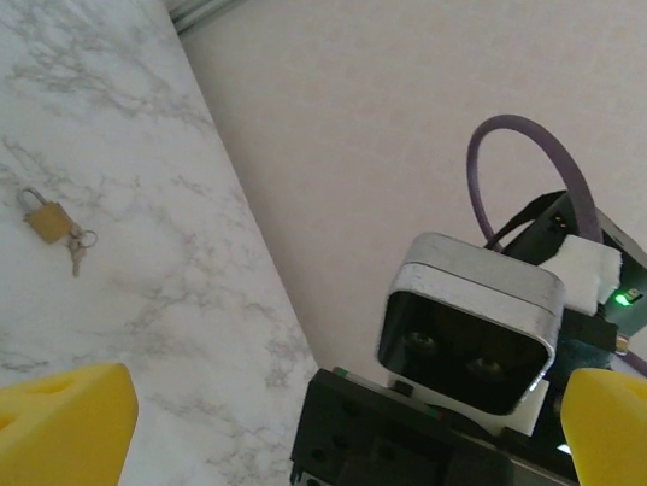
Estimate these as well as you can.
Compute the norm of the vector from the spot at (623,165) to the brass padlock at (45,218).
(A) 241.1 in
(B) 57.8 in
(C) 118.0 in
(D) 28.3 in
D
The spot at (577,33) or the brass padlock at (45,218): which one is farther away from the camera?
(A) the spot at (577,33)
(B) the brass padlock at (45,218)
A
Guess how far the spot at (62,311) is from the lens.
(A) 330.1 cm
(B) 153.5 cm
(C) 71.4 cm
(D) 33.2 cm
D
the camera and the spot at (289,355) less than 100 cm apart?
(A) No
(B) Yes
B
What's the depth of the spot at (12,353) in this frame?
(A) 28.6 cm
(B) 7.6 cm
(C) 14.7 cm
A
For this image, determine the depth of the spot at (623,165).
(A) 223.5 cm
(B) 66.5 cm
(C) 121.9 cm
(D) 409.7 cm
B
